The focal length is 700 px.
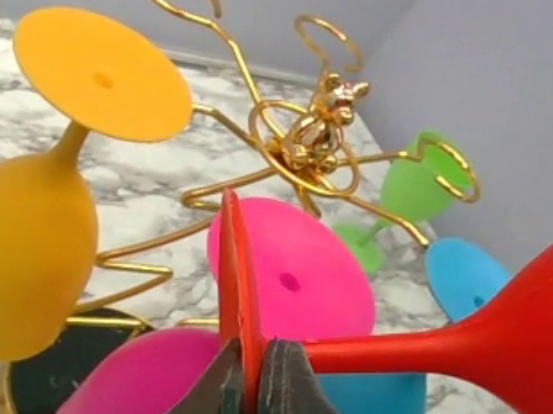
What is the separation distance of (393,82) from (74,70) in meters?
0.880

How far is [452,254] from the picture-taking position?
344mm

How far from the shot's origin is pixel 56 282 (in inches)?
13.25

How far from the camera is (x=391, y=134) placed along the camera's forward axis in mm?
1108

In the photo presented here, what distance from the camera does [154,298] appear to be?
24.92 inches

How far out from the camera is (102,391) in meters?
0.310

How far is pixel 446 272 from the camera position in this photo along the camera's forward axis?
33.2 cm

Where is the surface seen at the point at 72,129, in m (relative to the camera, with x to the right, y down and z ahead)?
(-0.087, -0.033, 0.303)

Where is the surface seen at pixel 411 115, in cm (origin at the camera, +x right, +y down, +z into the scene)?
(20.7, -13.9, 108.3)

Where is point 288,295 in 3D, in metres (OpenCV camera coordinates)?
(0.004, 0.034, 0.263)

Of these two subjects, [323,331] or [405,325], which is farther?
[405,325]

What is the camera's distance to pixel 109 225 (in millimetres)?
662

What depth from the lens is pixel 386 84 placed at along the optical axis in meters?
1.120

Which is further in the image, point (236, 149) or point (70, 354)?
point (236, 149)

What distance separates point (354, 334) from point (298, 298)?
0.082 ft

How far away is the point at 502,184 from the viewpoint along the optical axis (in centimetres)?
96.5

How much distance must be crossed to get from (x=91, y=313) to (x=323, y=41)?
640 mm

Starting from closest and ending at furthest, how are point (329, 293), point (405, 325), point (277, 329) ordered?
point (277, 329) < point (329, 293) < point (405, 325)

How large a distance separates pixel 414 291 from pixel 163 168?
0.348 meters

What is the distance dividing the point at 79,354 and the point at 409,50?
0.748m

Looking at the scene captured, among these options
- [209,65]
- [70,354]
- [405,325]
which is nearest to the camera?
[70,354]

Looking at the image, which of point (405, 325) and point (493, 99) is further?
point (493, 99)

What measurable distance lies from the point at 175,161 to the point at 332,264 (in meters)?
0.518
